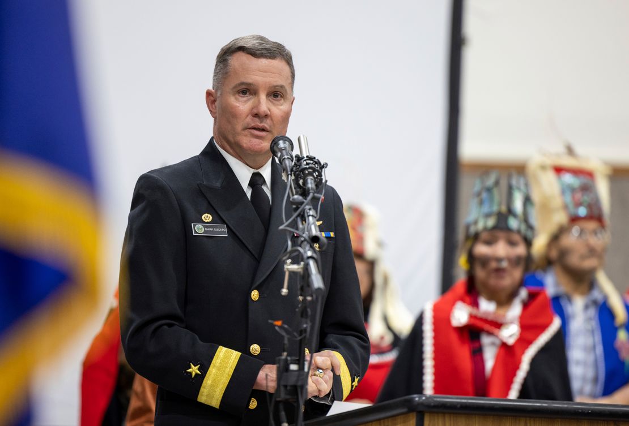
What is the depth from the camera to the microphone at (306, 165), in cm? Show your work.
Opposite edges: (303, 134), (305, 195)
Actual size across the line of sight ≈ 12.1 cm
Size in the image = √((305 - 303)² + (195 - 134)²) = 61 px
Focal length ≈ 3710 px
Depth = focal length × actual size / size in the image = 3710 × 12.1 / 61 = 735.9 cm
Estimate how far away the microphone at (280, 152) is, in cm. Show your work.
Opposite edges: (273, 139), (292, 170)
Actual size across the line of sight ≈ 7.2 cm
Size in the image = √((292 - 273)² + (170 - 139)²) = 36 px
Depth = focal length × actual size / size in the image = 3710 × 7.2 / 36 = 742.0 cm
